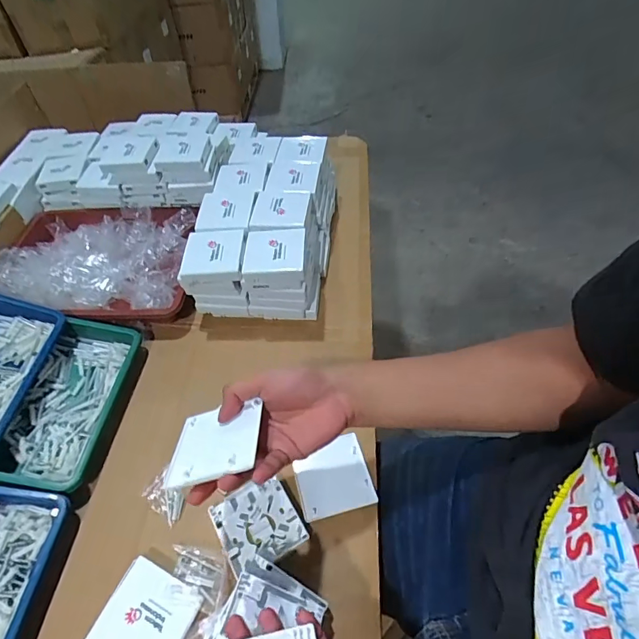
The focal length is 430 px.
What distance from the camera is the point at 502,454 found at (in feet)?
1.510

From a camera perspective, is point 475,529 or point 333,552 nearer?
point 475,529

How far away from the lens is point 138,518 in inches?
20.36

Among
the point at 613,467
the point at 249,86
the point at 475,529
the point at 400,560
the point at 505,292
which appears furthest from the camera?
the point at 249,86

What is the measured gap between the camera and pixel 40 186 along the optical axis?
2.559 feet

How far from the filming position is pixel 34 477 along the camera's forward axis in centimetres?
51.0

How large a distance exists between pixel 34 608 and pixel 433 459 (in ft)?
1.533

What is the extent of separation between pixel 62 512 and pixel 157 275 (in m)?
0.376

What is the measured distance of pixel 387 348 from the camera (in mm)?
1501

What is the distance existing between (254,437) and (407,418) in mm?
147

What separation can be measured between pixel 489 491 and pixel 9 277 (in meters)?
0.751

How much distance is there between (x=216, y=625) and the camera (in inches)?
16.34

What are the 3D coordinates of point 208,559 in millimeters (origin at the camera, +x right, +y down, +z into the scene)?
(-121, 259, 464)

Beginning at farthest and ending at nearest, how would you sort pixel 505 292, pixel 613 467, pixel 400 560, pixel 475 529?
pixel 505 292 > pixel 400 560 > pixel 475 529 > pixel 613 467

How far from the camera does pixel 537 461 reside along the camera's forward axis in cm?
42.0

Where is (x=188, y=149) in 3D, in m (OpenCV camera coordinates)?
(-0.234, -0.302, 0.730)

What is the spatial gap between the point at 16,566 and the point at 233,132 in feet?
2.651

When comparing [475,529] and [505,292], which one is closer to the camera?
[475,529]

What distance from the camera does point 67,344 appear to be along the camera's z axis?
2.067 ft

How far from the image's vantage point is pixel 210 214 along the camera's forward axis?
661 millimetres

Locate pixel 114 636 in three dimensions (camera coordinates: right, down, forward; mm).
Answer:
(-200, 306, 412)

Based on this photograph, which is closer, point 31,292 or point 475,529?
point 475,529

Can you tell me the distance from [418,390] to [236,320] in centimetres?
35.3
